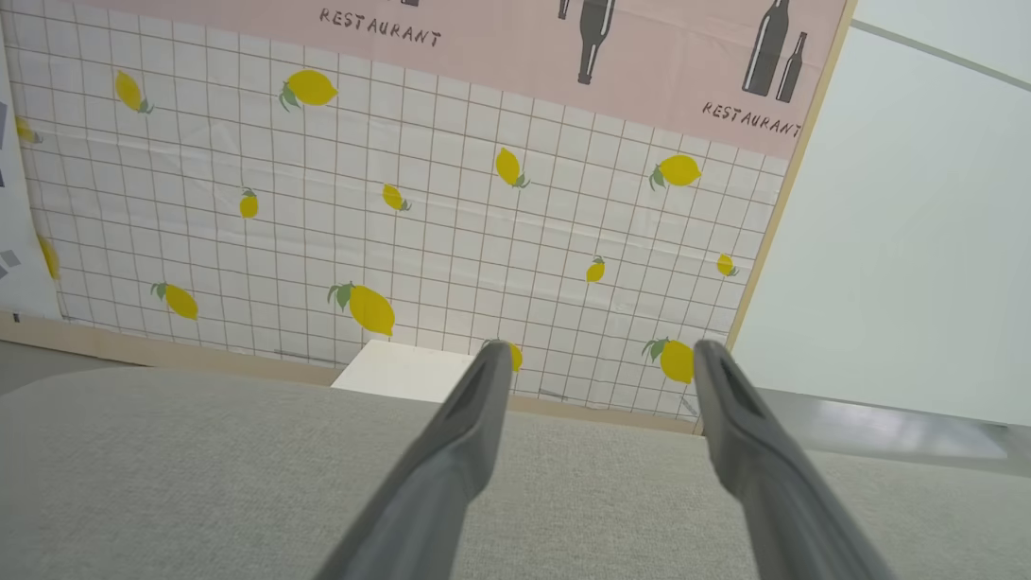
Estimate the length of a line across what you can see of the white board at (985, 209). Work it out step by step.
Physical size ≈ 79.2 cm
Edges: (913, 408), (1029, 93)
Size in pixels = √((1029 - 913)² + (408 - 93)²) = 336 px
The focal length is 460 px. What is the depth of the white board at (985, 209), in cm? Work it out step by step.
Distance = focal length × physical size / size in pixels = 460 × 79.2 / 336 = 108.4 cm
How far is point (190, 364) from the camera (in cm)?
88.1
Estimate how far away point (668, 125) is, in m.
0.751
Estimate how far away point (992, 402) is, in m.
1.259
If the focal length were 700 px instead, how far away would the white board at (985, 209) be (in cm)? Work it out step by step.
Distance = focal length × physical size / size in pixels = 700 × 79.2 / 336 = 165.0 cm
